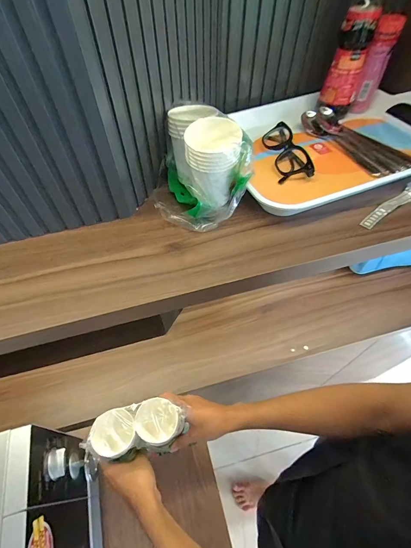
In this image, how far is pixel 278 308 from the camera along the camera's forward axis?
30.87 inches

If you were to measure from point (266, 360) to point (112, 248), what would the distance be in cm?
51.6

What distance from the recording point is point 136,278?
33.7 centimetres

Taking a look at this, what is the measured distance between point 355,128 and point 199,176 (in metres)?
0.38

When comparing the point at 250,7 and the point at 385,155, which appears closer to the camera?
the point at 250,7

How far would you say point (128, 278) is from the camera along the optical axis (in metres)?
0.34

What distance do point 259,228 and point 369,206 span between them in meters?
0.17

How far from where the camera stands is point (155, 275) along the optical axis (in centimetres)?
34.0

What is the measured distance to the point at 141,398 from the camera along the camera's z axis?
636 mm

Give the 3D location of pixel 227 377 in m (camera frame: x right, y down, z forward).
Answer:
(0.052, 0.260, 0.680)

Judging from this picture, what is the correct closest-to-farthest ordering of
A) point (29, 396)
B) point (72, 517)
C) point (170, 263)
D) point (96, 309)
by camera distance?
point (96, 309)
point (170, 263)
point (72, 517)
point (29, 396)

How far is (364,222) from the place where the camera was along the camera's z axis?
39.2cm

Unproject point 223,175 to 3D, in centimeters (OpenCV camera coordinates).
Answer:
(2.1, -12.4, 35.3)

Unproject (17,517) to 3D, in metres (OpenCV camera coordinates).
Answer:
(-0.218, 0.282, 0.290)

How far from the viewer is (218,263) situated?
0.35 meters

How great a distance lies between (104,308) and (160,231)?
0.449 feet

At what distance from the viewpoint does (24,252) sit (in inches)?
14.15

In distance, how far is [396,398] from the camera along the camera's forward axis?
37.5cm

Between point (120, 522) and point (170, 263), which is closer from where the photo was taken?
point (170, 263)

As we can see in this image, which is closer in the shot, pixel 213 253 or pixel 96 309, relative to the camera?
pixel 96 309

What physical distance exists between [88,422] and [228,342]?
39.1 centimetres

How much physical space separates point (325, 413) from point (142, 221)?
394mm

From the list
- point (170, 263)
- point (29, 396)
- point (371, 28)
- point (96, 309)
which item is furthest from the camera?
point (29, 396)
